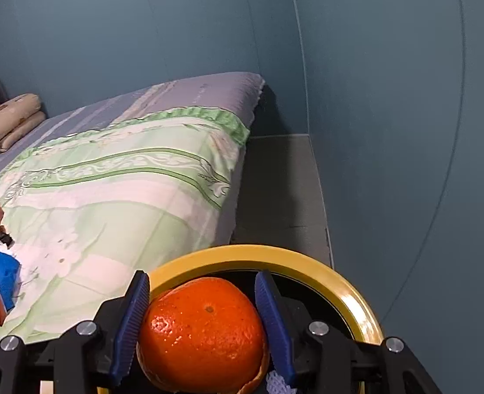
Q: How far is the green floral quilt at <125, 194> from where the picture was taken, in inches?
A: Roughly 17.8 inches from the viewpoint.
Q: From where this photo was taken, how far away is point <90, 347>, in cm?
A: Maybe 6.3 centimetres.
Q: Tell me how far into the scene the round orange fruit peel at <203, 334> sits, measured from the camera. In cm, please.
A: I'd say 8.6 centimetres.
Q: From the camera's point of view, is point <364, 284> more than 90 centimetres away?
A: No
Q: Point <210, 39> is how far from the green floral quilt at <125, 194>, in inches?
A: 54.4 inches or so.
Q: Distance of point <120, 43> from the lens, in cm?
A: About 147.1 centimetres.
